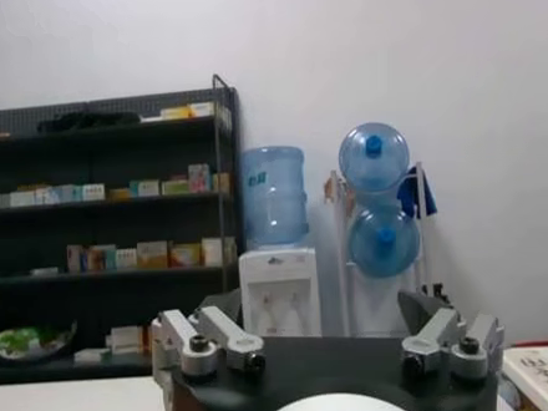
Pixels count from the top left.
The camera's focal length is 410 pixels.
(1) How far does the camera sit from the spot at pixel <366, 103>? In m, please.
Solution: 1.95
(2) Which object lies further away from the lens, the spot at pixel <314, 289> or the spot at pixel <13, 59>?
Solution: spot at pixel <13, 59>
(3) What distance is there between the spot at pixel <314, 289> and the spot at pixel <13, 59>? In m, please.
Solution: 1.97
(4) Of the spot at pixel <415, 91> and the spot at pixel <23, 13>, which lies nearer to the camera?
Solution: spot at pixel <415, 91>
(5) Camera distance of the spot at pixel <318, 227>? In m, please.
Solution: 1.96
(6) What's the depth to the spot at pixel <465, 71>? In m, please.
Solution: 1.88
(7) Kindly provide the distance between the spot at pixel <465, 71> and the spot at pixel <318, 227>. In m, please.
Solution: 1.02
